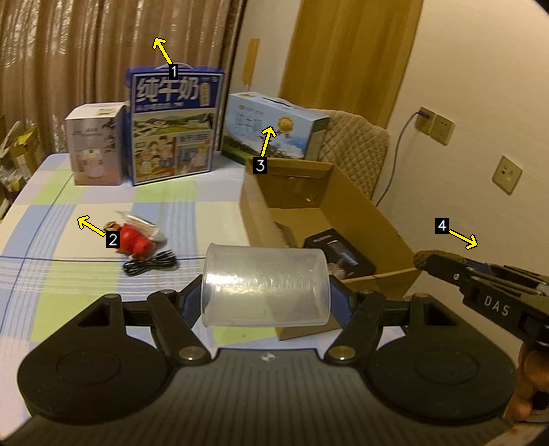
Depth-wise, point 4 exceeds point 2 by 18 centimeters.
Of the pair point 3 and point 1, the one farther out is point 1.
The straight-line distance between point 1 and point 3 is 114 centimeters.
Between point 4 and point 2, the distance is 108 centimeters.
